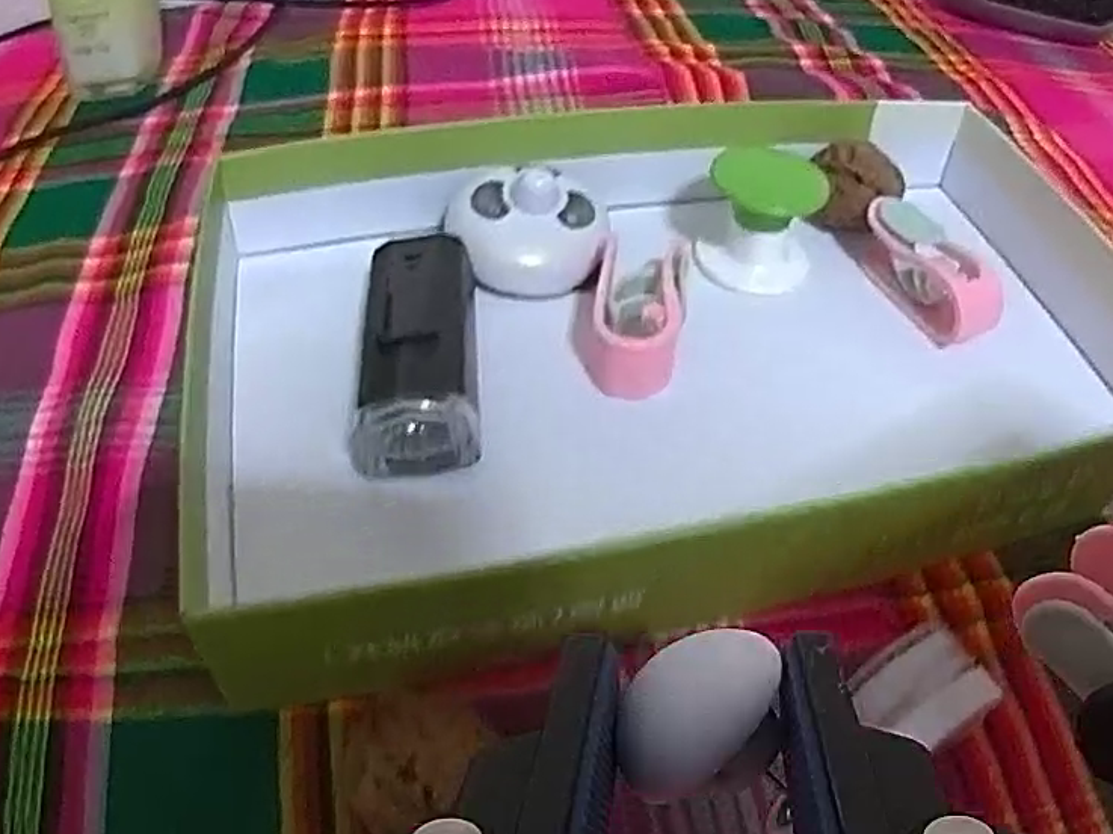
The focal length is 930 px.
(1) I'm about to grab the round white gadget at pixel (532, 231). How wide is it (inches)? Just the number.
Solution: 1.7
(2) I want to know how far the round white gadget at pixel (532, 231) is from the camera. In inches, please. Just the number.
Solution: 9.3
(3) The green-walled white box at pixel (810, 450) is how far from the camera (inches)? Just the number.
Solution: 8.8
